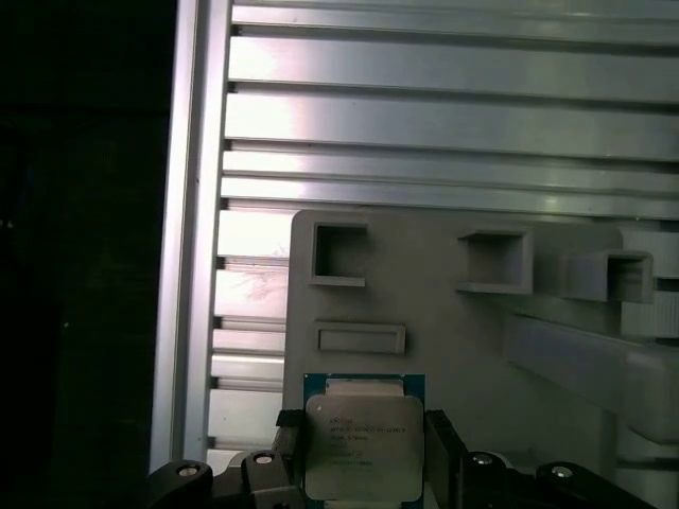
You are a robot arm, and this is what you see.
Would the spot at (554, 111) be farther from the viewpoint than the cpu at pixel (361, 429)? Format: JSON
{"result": true}
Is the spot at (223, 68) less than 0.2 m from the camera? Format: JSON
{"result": false}
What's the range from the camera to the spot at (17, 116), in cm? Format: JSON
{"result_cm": 112.3}
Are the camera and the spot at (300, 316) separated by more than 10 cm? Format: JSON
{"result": true}
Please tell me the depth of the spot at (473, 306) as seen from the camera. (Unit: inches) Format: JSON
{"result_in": 10.7}
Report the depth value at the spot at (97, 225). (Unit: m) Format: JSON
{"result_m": 1.111}
